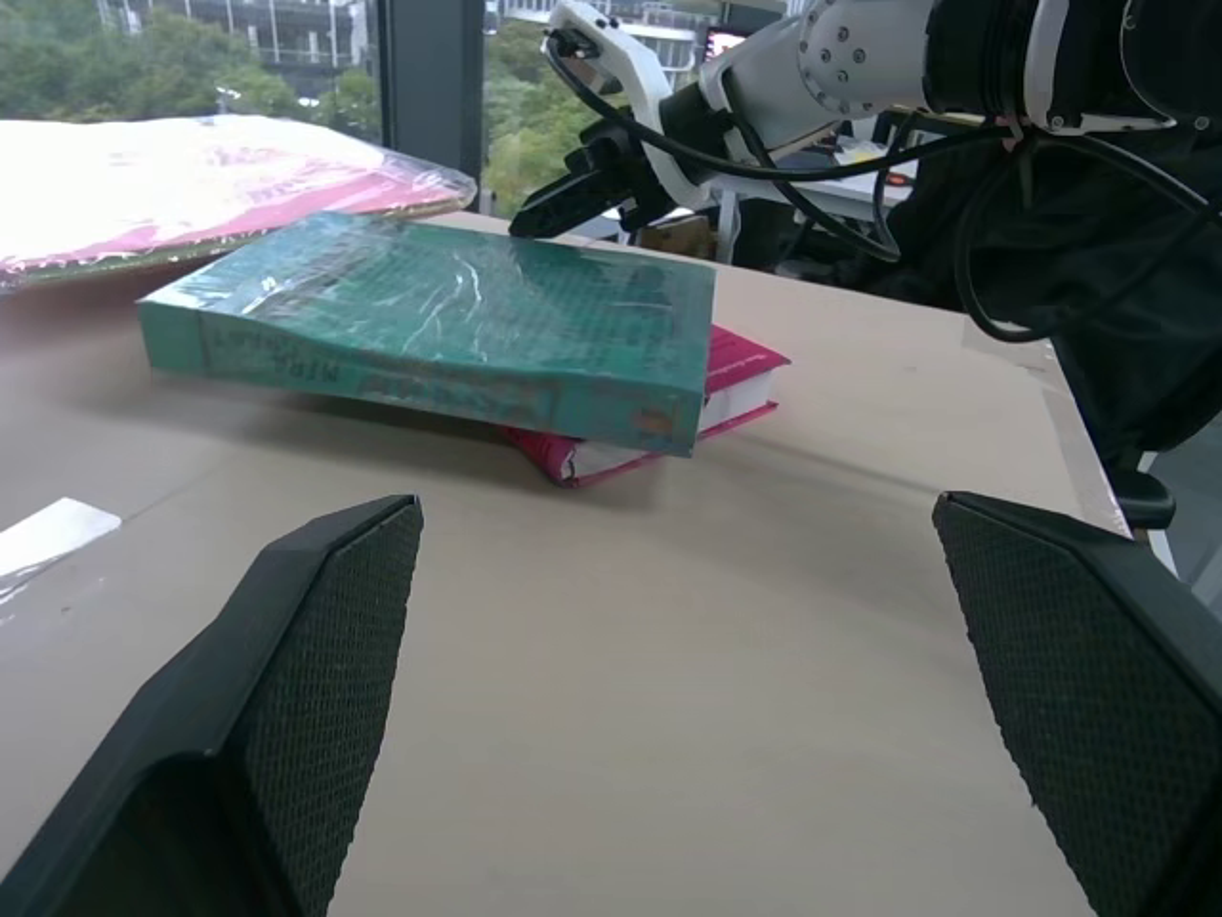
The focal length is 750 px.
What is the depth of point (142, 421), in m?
0.34
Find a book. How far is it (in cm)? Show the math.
Position in the image: (482, 325)
Edges: (184, 278), (705, 362)
Apparent size = √((705 - 184)² + (362 - 278)²) = 528 px
Actual size ≈ 24.7 cm
Depth = focal length × actual size / apparent size = 750 × 24.7 / 528 = 35.1 cm
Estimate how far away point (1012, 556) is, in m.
0.08
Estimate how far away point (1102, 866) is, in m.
0.07
